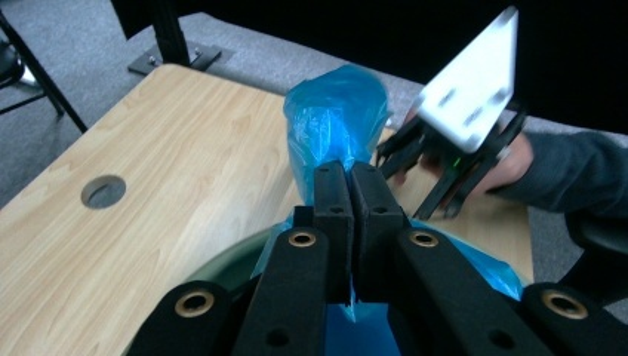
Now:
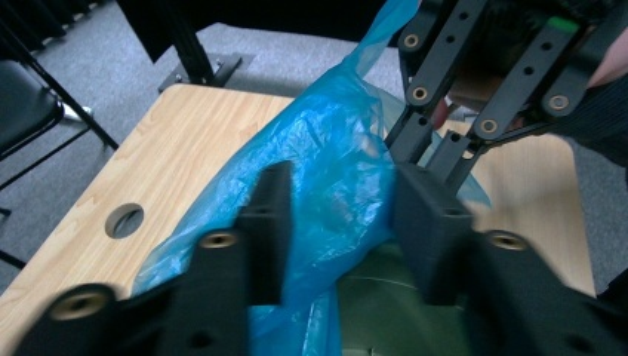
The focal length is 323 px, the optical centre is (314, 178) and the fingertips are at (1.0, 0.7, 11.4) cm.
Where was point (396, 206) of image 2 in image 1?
[446, 185]
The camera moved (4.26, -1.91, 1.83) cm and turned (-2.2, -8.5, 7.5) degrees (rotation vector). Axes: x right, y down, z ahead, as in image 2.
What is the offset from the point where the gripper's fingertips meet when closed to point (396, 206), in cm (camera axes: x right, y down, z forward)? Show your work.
In image 1: (446, 185)
Lens distortion: small
Corrected for the turn = (446, 185) rotated by (2.2, 8.5, -7.5) degrees = (505, 151)
Disparity in x = 505 - 396 = 109 px
Pixels from centre = 505 - 314 = 191 px
Depth = (focal length * move right - pixels from centre * move ahead) / disparity = (323 * 4.26 - 191 * 1.83) / 109 = (1375.98 - 349.53) / 109 = 1026.45 / 109 = 9.4 cm
Right of the camera = (x - centre x) * depth / focal length = (396 - 314) * 9.4 / 323 = 2.4 cm
Down from the camera = (y - centre y) * depth / focal length = (206 - 178) * 9.4 / 323 = 0.8 cm
From the fingertips = (right, down, depth) - fingertips = (2.4, 0.8, 9.4) - (1.0, 0.7, 11.4) = (1.4, 0.1, -2.0) cm
Between the fingers? yes
